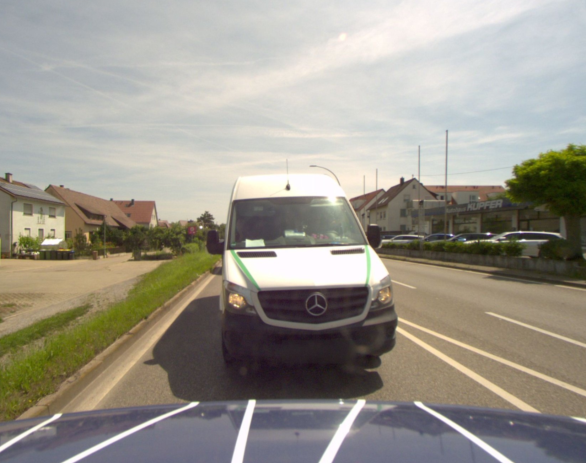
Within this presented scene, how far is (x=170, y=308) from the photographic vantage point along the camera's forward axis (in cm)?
677

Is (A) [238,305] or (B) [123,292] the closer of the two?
(A) [238,305]

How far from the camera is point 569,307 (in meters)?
7.67

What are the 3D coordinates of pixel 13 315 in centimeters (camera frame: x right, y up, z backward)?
(-782, -234, -800)

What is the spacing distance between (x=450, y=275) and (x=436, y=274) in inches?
23.8

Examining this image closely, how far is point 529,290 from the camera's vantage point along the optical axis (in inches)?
388

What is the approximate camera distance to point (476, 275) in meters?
13.3

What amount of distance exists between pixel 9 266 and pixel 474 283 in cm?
3182

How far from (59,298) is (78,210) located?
4428 centimetres

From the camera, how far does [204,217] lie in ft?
243

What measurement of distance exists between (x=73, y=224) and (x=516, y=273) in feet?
176

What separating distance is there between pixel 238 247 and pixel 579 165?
11747mm

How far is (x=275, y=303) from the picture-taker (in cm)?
305

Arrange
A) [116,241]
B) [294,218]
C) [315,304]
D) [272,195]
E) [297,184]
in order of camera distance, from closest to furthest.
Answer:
1. [315,304]
2. [272,195]
3. [297,184]
4. [294,218]
5. [116,241]

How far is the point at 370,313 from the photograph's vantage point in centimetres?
333

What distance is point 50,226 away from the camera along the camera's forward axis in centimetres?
3713

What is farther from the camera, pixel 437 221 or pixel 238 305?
pixel 437 221

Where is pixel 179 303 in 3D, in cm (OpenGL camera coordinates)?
(-277, -174, -743)

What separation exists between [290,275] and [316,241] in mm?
1715

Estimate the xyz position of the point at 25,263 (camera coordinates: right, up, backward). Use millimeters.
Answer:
(-25065, -2930, -27074)

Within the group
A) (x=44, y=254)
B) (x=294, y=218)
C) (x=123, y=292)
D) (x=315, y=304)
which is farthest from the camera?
(x=44, y=254)

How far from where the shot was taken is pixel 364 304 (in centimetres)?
326

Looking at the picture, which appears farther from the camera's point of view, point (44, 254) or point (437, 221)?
point (437, 221)
